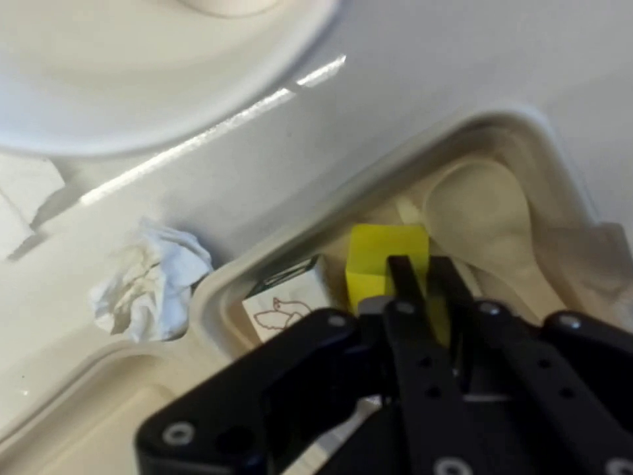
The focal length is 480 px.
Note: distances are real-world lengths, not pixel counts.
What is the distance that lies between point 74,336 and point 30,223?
2.35 inches

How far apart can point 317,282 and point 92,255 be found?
4.20 inches

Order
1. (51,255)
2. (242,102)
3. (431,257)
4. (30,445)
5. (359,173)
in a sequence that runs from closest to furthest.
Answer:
(242,102), (431,257), (359,173), (51,255), (30,445)

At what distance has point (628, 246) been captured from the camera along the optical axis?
0.192 meters

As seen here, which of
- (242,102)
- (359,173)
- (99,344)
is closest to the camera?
(242,102)

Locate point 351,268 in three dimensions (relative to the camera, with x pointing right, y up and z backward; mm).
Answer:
(12, -11, -167)

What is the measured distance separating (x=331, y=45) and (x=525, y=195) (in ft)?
0.291

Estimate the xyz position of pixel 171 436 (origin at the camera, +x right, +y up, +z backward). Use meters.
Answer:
(-0.025, -0.034, -0.083)

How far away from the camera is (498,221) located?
0.595 feet

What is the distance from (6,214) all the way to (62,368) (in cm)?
8.4

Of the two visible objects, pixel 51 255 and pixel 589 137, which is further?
pixel 51 255

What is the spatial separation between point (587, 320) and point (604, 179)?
0.086m

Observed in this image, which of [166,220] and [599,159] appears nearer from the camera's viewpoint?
[599,159]

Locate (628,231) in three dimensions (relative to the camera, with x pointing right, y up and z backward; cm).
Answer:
(12.4, 0.2, -18.9)

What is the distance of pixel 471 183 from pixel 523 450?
11.3cm

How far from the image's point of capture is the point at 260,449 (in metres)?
0.087

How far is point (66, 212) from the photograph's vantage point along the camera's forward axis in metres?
0.201

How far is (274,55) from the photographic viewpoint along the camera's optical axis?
0.062 meters

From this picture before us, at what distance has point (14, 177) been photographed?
0.634 feet

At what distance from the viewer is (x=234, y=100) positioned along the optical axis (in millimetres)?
65

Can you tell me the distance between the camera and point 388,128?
17.7cm

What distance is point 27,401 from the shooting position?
9.92 inches

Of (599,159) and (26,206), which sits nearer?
(599,159)
